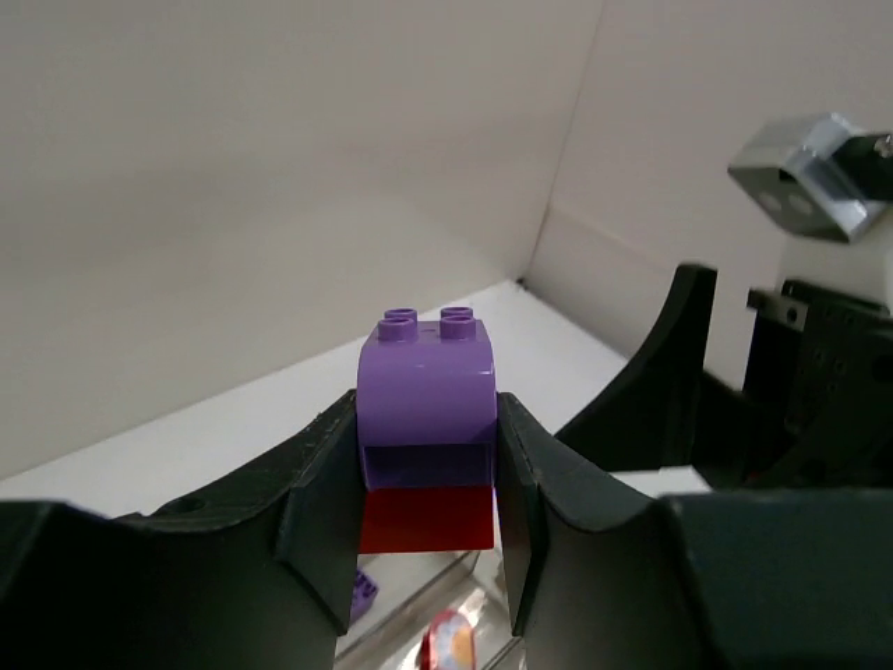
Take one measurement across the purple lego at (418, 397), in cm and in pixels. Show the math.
True size ≈ 3.2 cm
Opposite edges: (356, 401), (495, 394)
Apparent size = √((495 − 356)² + (401 − 394)²) = 139 px
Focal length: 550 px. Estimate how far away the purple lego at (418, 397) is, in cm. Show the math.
Depth = focal length × true size ÷ apparent size = 550 × 3.2 ÷ 139 = 12.7 cm
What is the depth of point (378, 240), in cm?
70.4
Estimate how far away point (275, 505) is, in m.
0.073
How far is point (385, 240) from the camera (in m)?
0.715
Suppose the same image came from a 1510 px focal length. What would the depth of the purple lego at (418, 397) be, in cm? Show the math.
Depth = focal length × true size ÷ apparent size = 1510 × 3.2 ÷ 139 = 34.8 cm
